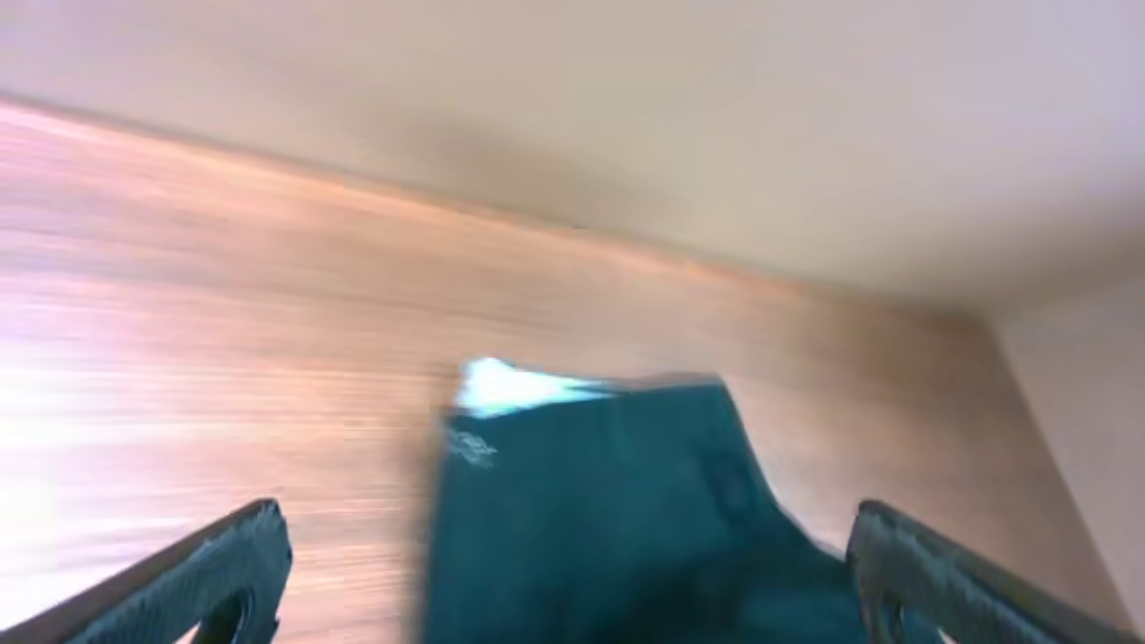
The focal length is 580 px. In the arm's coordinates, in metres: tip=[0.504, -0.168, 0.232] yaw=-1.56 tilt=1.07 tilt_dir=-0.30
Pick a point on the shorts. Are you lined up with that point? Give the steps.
Shorts: pixel (609, 521)
Where the gripper would land if lowered straight down: (324, 612)
Gap right in the image ≈ 0.163 m
Gap up in the image ≈ 0.060 m
Image right, in the arm's axes = (cos(yaw), sin(yaw)) = (cos(-1.56), sin(-1.56)) = (0.011, -1.000)
Image up, in the arm's axes = (-sin(yaw), cos(yaw)) = (1.000, 0.011)
Move = gap right * image right + gap up * image up = 0.163 * (0.011, -1.000) + 0.060 * (1.000, 0.011) = (0.062, -0.162) m
Target = tip + move = (0.504, -0.168) + (0.062, -0.162) = (0.566, -0.330) m
Length of the move = sqrt(0.062^2 + (-0.162)^2) = 0.173 m
Lined up (within 0.02 m)? 0.173 >= 0.02, so no
